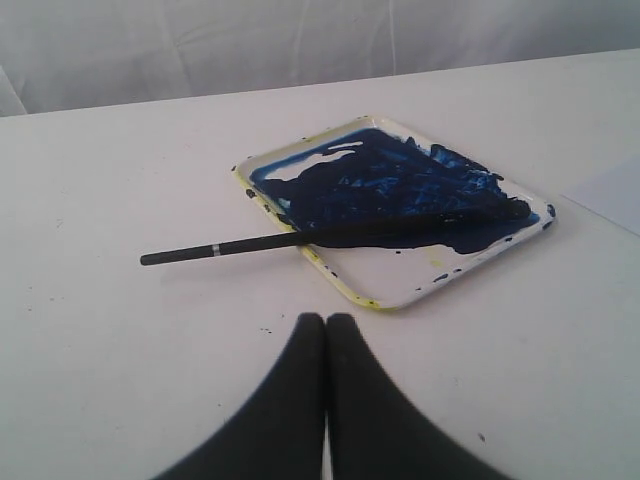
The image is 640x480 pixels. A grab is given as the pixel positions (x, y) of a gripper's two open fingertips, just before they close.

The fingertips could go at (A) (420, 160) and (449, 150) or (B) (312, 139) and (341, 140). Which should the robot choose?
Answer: A

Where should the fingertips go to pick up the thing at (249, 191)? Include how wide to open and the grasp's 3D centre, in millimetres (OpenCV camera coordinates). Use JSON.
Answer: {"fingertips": [[422, 168], [468, 151]], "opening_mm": 57, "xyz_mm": [125, -57, 488]}

